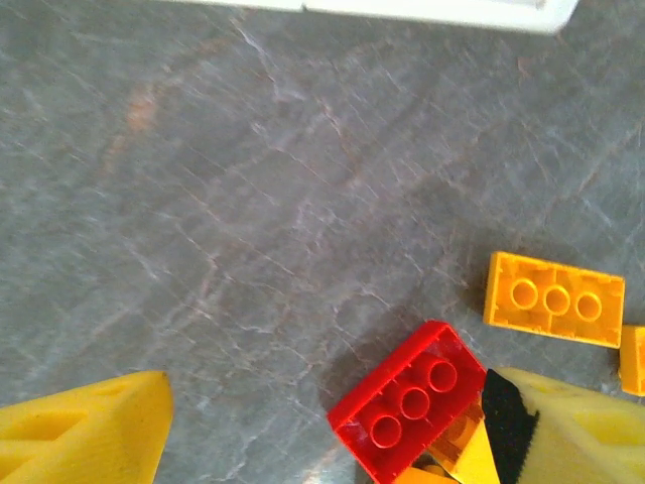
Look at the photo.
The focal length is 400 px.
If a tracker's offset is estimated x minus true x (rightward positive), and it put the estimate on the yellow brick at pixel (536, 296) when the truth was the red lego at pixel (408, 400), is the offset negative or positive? positive
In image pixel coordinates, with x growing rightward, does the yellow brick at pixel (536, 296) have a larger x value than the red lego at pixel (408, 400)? yes
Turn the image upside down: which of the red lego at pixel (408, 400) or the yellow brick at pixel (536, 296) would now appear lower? the yellow brick
